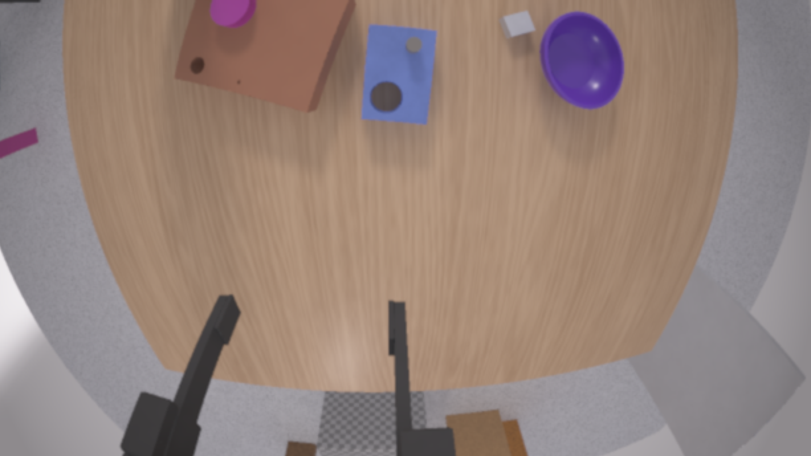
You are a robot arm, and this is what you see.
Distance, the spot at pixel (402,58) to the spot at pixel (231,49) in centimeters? 16.7 cm.
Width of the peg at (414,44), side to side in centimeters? 1.4 cm.
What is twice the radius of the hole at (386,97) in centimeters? 3.2 cm.
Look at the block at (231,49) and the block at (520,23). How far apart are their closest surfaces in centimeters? 14.9 cm.
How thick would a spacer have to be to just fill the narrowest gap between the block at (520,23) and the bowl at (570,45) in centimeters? 1.0 cm.
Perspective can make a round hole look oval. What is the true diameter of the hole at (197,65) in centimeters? 1.9 cm.
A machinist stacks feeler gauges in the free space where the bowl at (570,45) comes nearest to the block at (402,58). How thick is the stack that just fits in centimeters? 10.7 cm.
